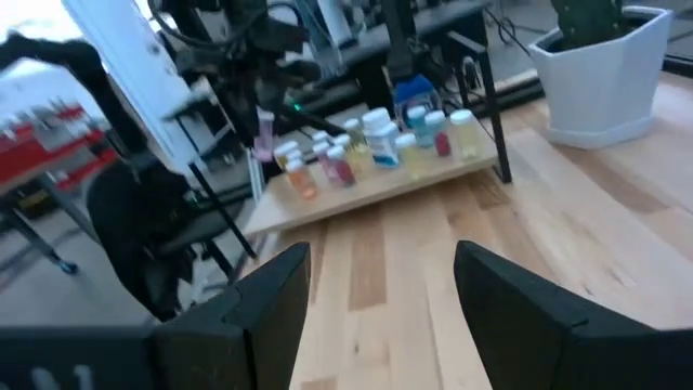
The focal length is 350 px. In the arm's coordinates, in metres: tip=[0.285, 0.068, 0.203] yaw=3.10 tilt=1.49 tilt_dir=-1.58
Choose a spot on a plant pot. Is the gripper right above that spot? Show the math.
Plant pot: at (600, 77)
Going straight down, the gripper lands: below the image
Gap right in the image ~ 0.265 m
Gap up in the image ~ 0.341 m
Image right, in the arm's axes = (cos(yaw), sin(yaw)) = (cos(3.10), sin(3.10)) = (-0.999, 0.042)
Image up, in the arm's axes = (-sin(yaw), cos(yaw)) = (-0.042, -0.999)
Move = gap right * image right + gap up * image up = 0.265 * (-0.999, 0.042) + 0.341 * (-0.042, -0.999) = (-0.279, -0.330) m
Target = tip + move = (0.285, 0.068) + (-0.279, -0.330) = (0.006, -0.262) m
Distance to move = sqrt((-0.279)**2 + (-0.330)**2) = 0.432 m
Lined up (within 0.02 m)? 0.432 >= 0.02, so no
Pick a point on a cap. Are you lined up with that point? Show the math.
Cap: at (460, 117)
Going straight down, the gripper lands: below the image
Gap right in the image ~ 0.102 m
Gap up in the image ~ 0.356 m
Image right, in the arm's axes = (cos(yaw), sin(yaw)) = (cos(3.10), sin(3.10)) = (-0.999, 0.042)
Image up, in the arm's axes = (-sin(yaw), cos(yaw)) = (-0.042, -0.999)
Move = gap right * image right + gap up * image up = 0.102 * (-0.999, 0.042) + 0.356 * (-0.042, -0.999) = (-0.117, -0.351) m
Target = tip + move = (0.285, 0.068) + (-0.117, -0.351) = (0.168, -0.283) m
Distance to move = sqrt((-0.117)**2 + (-0.351)**2) = 0.370 m
Lined up (within 0.02 m)? 0.370 >= 0.02, so no
